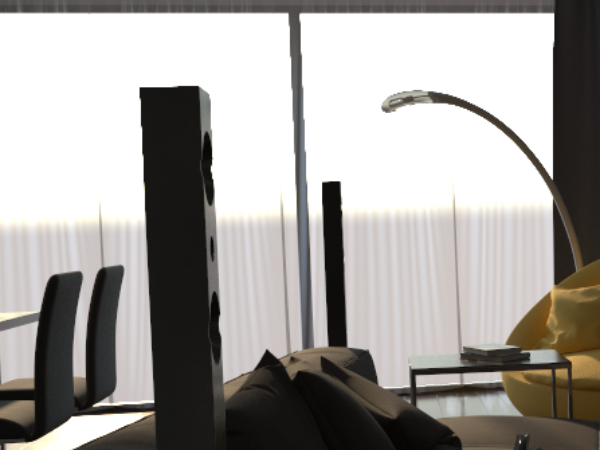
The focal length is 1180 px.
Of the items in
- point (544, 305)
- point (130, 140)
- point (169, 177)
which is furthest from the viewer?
point (130, 140)

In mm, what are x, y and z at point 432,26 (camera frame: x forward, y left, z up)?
(7585, -854, 1272)

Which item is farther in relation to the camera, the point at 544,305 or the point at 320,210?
the point at 320,210

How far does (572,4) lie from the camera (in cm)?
726

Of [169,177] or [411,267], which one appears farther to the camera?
[411,267]

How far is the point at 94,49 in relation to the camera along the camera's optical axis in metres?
7.53

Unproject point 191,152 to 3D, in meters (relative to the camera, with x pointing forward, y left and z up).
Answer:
(1.49, 0.13, 0.09)

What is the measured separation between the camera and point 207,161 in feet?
5.18

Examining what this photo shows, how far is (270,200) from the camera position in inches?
297

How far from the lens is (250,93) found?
298 inches

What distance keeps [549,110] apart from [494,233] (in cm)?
87

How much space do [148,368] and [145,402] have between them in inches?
8.2

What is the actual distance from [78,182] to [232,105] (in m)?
1.04

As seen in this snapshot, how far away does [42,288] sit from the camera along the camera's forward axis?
754 centimetres

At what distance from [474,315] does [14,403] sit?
3725 mm

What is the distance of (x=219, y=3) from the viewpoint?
7539 millimetres

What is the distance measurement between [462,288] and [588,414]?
2463 millimetres

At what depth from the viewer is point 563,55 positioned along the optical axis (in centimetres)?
726

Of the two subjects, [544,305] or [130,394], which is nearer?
[544,305]

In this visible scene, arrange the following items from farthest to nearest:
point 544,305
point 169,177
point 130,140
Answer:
point 130,140 > point 544,305 > point 169,177

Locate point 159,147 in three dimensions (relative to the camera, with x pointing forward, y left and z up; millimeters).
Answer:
(1497, 168, 94)

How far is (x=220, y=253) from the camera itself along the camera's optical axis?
24.8ft

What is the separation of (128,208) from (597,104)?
2.96 meters
